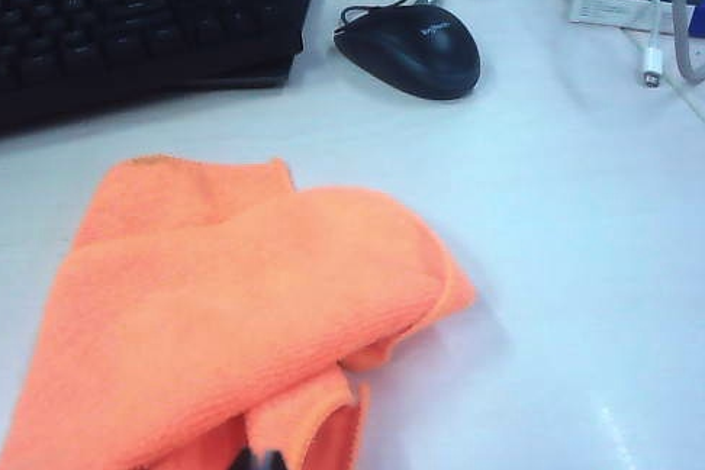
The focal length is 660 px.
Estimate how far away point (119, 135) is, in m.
0.383
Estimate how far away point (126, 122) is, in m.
0.395
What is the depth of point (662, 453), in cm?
21.6
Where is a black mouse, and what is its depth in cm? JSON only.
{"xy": [412, 48], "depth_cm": 39.2}
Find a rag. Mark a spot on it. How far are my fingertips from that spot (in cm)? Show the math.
Where the fingertips would meet: pixel (259, 458), depth ≈ 9.5 cm
Rag: pixel (241, 325), depth ≈ 22.5 cm
Forward = object depth − fingertip depth = 22.5 − 9.5 = 13.0 cm
Right of the fingertips ≈ -1.9 cm
Down from the fingertips ≈ 0.7 cm
Straight-line distance = √(forward² + right² + down²) = √(13.0² + (-1.9)² + 0.7²) = 13.2 cm
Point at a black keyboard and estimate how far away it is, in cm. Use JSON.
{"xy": [52, 19], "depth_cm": 40.4}
